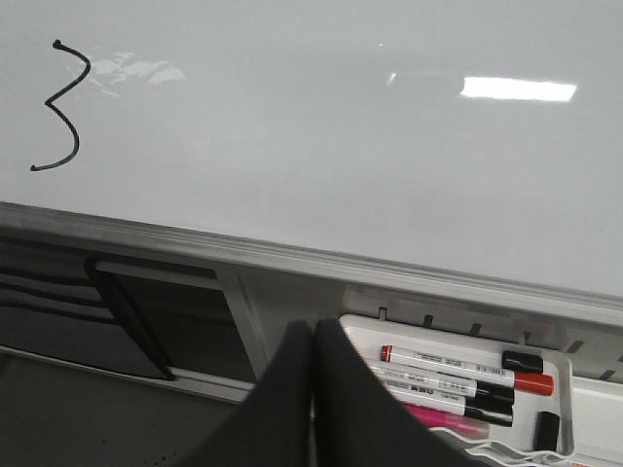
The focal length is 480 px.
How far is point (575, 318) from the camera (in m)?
0.289
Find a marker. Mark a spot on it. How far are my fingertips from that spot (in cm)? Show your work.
Where the fingertips would meet: pixel (318, 352), depth: about 11.7 cm
Marker: pixel (535, 383), depth: about 40.3 cm
Ahead = object depth - fingertip depth = 40.3 - 11.7 = 28.6 cm
Right of the fingertips: about 18.4 cm
Down from the fingertips: about 10.3 cm
Straight-line distance = sqrt(ahead^2 + right^2 + down^2) = sqrt(28.6^2 + 18.4^2 + 10.3^2) = 35.5 cm
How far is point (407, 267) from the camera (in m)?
0.306
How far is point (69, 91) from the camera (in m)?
0.327
